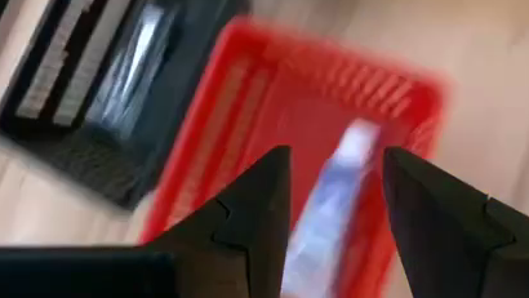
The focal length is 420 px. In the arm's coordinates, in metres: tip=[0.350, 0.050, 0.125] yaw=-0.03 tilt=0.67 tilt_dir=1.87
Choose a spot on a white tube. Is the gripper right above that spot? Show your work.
White tube: pixel (330, 196)
Spot straight below the gripper: (380, 194)
Gap right in the image ≈ -0.025 m
Gap up in the image ≈ -0.002 m
Image right, in the arm's axes = (cos(yaw), sin(yaw)) = (cos(-0.03), sin(-0.03)) = (1.000, -0.030)
Image up, in the arm's axes = (-sin(yaw), cos(yaw)) = (0.030, 1.000)
Move = gap right × image right + gap up × image up = -0.025 × (1.000, -0.030) + (-0.002) × (0.030, 1.000) = (-0.025, -0.001) m
New position = tip + move = (0.350, 0.050) + (-0.025, -0.001) = (0.325, 0.049) m
Length of the move = √((-0.025)² + (-0.001)²) = 0.025 m
Lined up (within 0.02 m)? 0.025 ≥ 0.02, so no
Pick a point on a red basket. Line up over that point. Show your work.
Red basket: pixel (311, 119)
Spot straight below the gripper: (380, 194)
Gap right in the image ≈ -0.038 m
Gap up in the image ≈ 0.044 m
Image right, in the arm's axes = (cos(yaw), sin(yaw)) = (cos(-0.03), sin(-0.03)) = (1.000, -0.030)
Image up, in the arm's axes = (-sin(yaw), cos(yaw)) = (0.030, 1.000)
Move = gap right × image right + gap up × image up = -0.038 × (1.000, -0.030) + 0.044 × (0.030, 1.000) = (-0.037, 0.045) m
New position = tip + move = (0.350, 0.050) + (-0.037, 0.045) = (0.313, 0.095) m
Length of the move = √((-0.037)² + 0.045²) = 0.058 m
Lined up before moving (within 0.02 m)? 0.058 ≥ 0.02, so no
